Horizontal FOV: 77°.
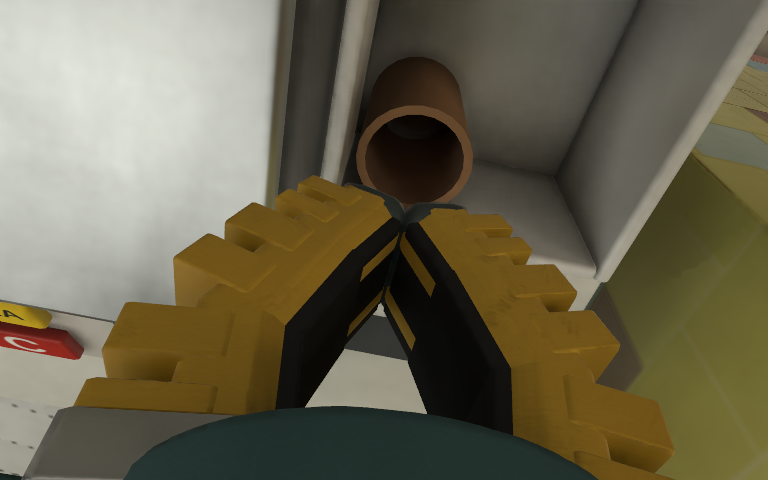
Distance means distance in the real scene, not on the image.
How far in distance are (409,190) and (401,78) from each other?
4.2cm

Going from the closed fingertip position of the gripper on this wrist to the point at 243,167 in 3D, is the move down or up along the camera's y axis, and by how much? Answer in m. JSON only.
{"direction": "up", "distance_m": 0.029}

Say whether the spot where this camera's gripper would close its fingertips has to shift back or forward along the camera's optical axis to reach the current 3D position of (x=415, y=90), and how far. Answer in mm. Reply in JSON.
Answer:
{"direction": "forward", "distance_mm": 49}

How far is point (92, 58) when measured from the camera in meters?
0.130

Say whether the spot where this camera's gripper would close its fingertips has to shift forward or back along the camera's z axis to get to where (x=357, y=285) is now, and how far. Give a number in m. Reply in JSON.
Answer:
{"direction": "back", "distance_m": 0.019}

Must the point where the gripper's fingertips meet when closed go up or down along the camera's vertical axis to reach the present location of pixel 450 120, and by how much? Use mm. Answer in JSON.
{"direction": "up", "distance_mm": 46}

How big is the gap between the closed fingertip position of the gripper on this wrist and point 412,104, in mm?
63

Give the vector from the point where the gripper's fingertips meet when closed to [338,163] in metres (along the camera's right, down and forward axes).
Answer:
(-0.017, -0.032, 0.039)

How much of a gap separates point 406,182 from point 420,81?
0.038m

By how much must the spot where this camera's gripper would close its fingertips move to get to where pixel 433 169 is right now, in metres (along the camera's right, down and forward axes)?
(0.018, -0.035, 0.076)

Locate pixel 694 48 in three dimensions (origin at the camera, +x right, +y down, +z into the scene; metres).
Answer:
(0.094, -0.058, 0.147)

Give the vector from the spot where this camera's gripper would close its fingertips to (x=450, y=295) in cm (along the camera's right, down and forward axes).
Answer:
(1.1, 0.4, -2.5)

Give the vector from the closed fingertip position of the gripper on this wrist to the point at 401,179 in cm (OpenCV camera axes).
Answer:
(0.5, -3.1, 7.2)

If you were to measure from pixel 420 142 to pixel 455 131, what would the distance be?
62mm

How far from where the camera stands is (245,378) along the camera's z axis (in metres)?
0.065

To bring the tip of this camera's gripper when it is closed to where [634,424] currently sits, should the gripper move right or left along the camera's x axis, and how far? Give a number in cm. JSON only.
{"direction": "right", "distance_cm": 3.5}

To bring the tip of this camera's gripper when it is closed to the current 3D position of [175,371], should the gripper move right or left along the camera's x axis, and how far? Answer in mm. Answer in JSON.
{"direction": "left", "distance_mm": 30}

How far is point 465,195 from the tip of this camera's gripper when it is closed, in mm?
90

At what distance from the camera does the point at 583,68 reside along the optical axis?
20.1cm

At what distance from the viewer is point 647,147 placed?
0.527ft
